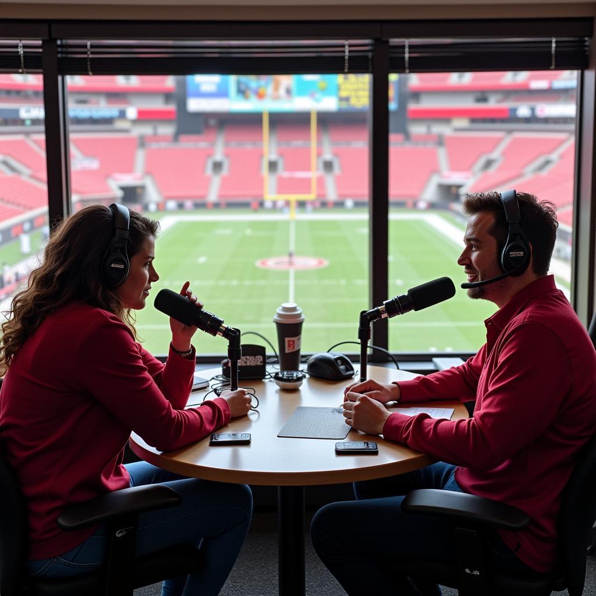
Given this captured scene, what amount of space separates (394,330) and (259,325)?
4.19 metres

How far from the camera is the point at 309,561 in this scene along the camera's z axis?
2336mm

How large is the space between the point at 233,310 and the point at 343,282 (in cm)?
470

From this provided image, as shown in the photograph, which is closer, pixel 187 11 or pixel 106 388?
pixel 106 388

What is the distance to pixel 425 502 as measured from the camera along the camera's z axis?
132 centimetres

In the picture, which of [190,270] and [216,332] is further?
[190,270]

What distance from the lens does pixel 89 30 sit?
8.64 feet

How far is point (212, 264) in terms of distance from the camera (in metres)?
25.1

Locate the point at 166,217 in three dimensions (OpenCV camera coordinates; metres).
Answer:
(-5.63, -3.44, 28.28)

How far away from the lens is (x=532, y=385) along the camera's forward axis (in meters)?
1.32

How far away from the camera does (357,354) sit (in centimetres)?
297

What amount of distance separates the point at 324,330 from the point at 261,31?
1659 cm

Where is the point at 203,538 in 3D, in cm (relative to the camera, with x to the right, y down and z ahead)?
(-22, 56, 154)

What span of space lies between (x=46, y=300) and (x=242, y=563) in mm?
1347

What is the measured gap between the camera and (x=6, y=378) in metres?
1.42

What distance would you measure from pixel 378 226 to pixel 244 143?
24.6m

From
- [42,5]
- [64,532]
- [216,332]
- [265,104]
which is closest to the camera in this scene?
[64,532]

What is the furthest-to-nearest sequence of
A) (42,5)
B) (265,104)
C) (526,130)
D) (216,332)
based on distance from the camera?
1. (526,130)
2. (265,104)
3. (42,5)
4. (216,332)

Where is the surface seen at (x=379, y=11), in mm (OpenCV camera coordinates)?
(327, -1143, 2645)

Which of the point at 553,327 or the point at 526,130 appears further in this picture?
the point at 526,130

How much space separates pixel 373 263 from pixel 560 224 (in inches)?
48.7

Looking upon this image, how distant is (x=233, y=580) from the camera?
2229mm

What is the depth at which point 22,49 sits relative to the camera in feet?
8.77
